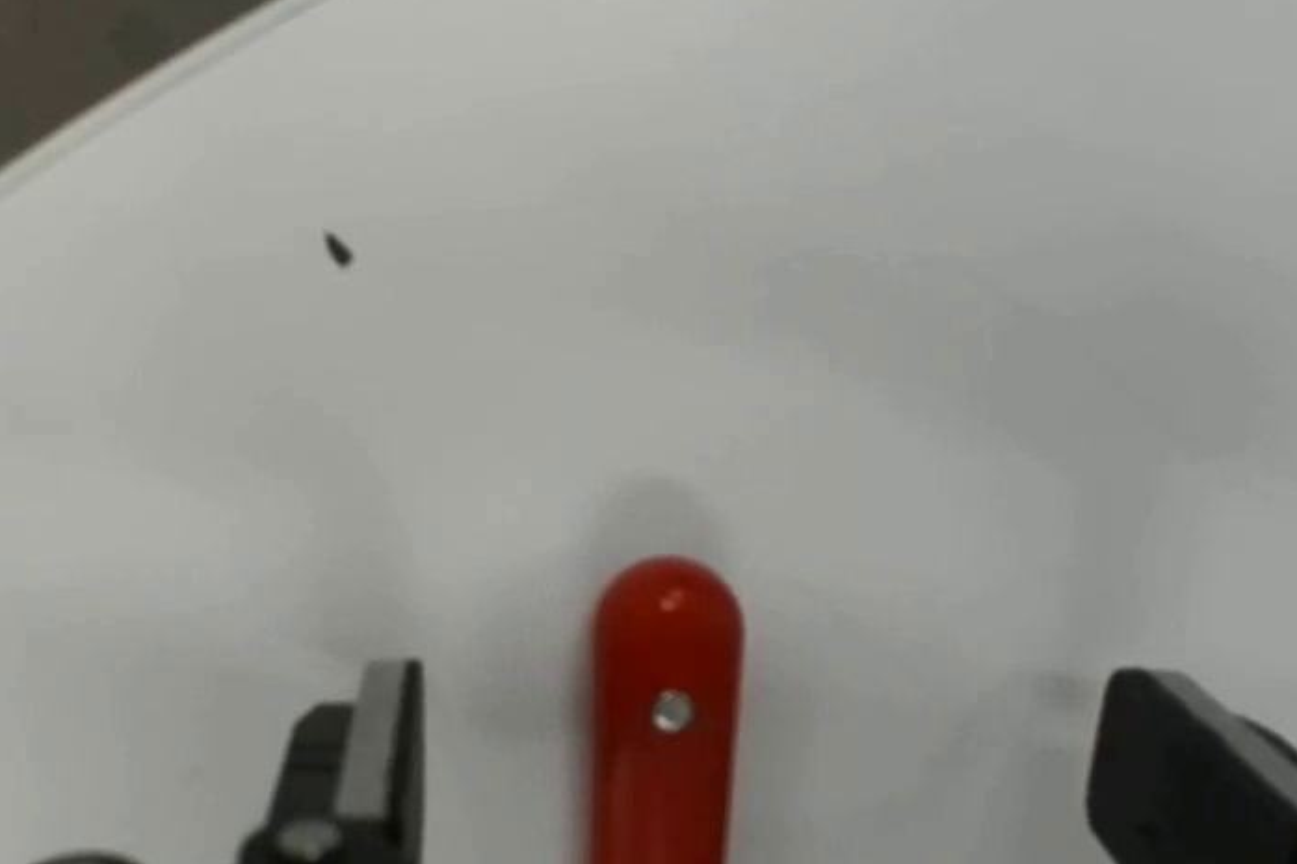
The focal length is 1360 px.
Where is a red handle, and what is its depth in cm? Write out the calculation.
Pixel: (664, 794)
Opposite edges: (587, 794), (730, 796)
Span in pixels = sqrt((730 - 587)^2 + (796 - 794)^2) = 143 px
Real span: about 1.7 cm
Distance = focal length * real span / span in pixels = 1360 * 1.7 / 143 = 16.2 cm
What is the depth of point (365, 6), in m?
0.155
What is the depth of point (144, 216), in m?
0.159
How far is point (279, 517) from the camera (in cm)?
16.5
